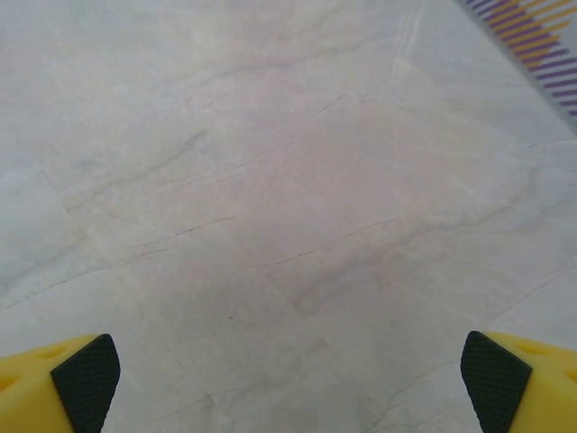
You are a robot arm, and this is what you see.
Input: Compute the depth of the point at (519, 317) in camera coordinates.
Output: Approx. 17.0 cm.
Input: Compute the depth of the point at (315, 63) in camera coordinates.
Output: Approx. 27.0 cm.
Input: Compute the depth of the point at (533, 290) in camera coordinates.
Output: Approx. 17.7 cm.
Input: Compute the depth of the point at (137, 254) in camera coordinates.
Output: Approx. 18.6 cm.
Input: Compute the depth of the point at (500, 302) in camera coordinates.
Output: Approx. 17.4 cm.
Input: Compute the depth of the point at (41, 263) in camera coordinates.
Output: Approx. 18.2 cm.
